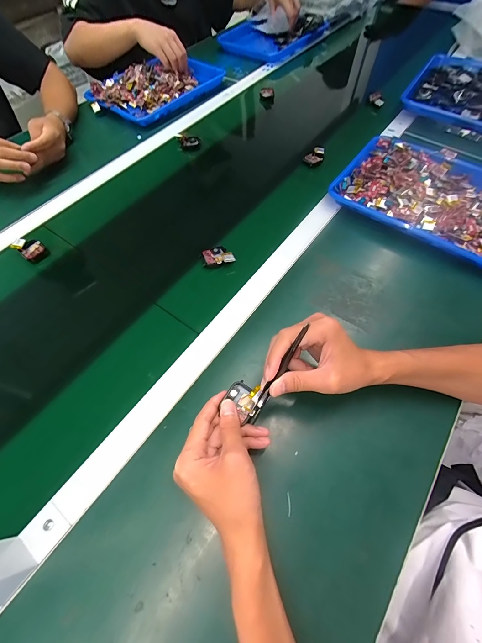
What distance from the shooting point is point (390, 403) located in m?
0.370

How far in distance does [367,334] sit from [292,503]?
0.246m

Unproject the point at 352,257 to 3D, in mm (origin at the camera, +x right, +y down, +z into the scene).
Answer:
(191, -110, 489)

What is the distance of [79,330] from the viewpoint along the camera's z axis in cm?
85.6

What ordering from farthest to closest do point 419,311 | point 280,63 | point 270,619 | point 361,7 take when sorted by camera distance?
point 361,7 → point 280,63 → point 419,311 → point 270,619

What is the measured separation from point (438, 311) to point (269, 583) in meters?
0.413

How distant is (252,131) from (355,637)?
258.0cm

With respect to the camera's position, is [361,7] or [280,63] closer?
[280,63]

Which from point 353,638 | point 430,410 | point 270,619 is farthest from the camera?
point 430,410

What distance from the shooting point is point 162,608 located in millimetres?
275

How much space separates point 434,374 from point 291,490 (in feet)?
0.700

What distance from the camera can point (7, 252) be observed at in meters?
0.494

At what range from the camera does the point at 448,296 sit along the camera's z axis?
44.7 centimetres

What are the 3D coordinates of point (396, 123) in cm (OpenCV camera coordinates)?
(37.7, -48.1, 68.9)

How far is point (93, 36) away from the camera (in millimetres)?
756

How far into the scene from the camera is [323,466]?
0.334m

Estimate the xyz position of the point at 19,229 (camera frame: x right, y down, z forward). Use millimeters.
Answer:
(-408, -170, 525)

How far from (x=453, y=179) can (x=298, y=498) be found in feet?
2.093

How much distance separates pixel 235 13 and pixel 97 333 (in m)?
1.242

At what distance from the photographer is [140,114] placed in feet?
2.273

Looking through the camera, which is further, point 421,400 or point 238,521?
point 421,400

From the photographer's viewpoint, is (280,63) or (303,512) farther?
(280,63)

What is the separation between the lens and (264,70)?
2.827 ft
